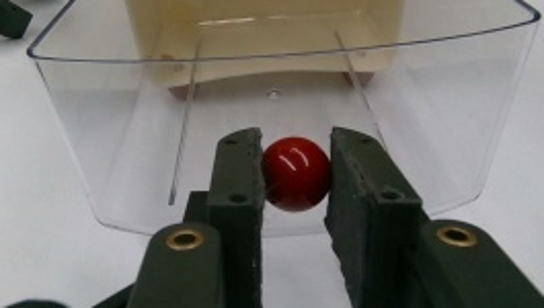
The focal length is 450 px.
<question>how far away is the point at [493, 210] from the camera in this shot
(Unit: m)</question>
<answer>About 0.178 m.</answer>
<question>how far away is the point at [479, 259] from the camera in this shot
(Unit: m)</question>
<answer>About 0.065 m.</answer>
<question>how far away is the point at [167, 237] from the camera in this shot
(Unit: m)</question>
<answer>About 0.069 m.</answer>
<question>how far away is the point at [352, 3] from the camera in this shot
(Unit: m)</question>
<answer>About 0.294 m.</answer>
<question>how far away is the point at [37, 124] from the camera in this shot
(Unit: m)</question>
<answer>About 0.229 m.</answer>
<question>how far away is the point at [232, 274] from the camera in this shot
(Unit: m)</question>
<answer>About 0.075 m.</answer>
